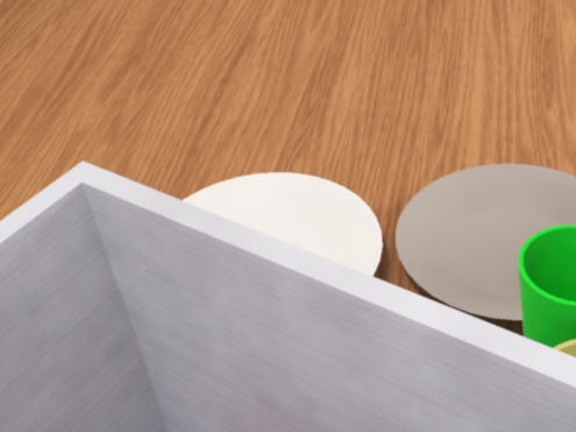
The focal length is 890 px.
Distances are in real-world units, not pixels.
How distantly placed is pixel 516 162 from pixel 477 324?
45.7cm

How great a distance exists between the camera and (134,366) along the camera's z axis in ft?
1.76

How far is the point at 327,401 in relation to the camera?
0.44 metres

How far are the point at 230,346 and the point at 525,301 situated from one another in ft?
0.61

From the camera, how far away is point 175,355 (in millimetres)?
509

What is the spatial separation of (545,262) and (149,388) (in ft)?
0.85

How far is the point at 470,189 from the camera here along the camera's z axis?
739mm

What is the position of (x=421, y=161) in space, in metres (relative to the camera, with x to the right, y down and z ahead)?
(0.120, -0.049, 0.798)

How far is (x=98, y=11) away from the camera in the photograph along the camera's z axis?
43.48 inches

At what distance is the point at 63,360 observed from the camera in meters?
0.48

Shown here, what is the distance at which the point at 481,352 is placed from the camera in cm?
34.2

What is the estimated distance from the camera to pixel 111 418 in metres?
0.54

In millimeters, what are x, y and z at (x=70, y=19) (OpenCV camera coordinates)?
(-263, -238, 1095)

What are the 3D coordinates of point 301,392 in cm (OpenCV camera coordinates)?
(0.7, 8.8, 44.6)

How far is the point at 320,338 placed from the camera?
1.332 feet

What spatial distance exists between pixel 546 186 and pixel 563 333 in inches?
9.12
